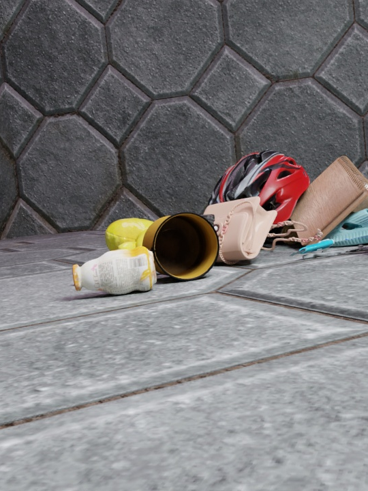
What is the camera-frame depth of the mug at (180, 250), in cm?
95.5
